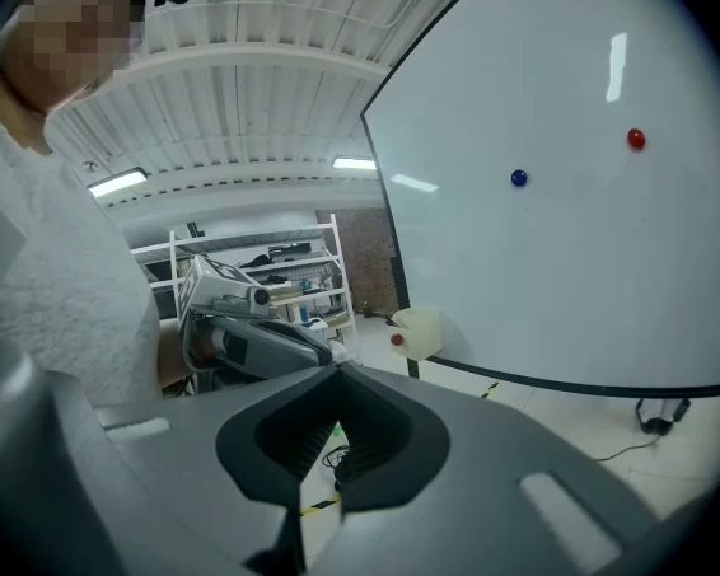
As far as I can tell, the surface at (x=429, y=172) is 0.44 m from the camera.
Of the surface at (x=445, y=300) and the surface at (x=290, y=140), the camera is closer to the surface at (x=445, y=300).
Between the surface at (x=302, y=183) and the surface at (x=300, y=303), the more distant from the lens is the surface at (x=302, y=183).
The picture puts the surface at (x=403, y=360) at a depth of 2.40 m.
The estimated depth of the surface at (x=289, y=313) from the camera is 2.02 m.
